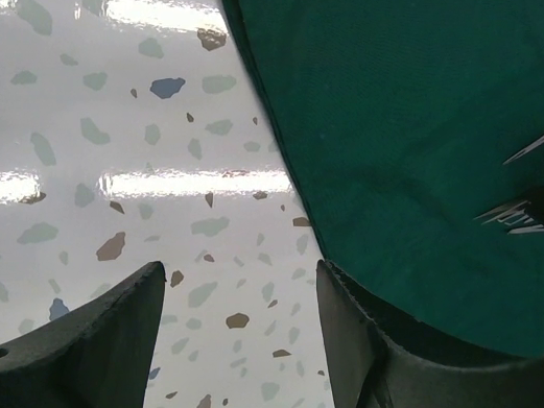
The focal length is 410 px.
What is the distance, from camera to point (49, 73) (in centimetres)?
20.1

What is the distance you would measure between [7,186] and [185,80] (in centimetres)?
11.1

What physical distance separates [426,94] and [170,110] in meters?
0.189

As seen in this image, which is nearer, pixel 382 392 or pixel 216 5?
pixel 382 392

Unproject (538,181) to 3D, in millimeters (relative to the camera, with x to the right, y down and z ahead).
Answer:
(262, -23, 402)

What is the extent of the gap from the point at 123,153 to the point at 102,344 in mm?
163

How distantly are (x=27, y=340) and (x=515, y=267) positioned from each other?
0.475 meters

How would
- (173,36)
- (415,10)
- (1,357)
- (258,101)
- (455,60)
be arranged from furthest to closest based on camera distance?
(455,60)
(415,10)
(258,101)
(173,36)
(1,357)

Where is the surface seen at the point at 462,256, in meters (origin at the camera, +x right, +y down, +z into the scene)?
(0.182, 0.050, 0.393)

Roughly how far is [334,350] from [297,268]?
0.642 feet

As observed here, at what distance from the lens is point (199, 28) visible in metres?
0.224

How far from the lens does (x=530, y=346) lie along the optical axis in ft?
1.686

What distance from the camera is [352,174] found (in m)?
0.300

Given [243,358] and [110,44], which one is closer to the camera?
[110,44]

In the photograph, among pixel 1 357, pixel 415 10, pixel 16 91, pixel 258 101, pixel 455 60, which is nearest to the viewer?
pixel 1 357

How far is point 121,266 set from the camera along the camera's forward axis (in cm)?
25.5

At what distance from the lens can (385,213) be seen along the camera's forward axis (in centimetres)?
32.9

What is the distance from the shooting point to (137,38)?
21.2 centimetres

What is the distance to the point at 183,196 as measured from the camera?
25.5 centimetres

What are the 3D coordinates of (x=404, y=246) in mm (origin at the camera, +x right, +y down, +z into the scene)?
(114, 37, 353)

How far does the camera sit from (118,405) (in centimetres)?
9.6

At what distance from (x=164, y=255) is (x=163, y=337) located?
0.065 meters
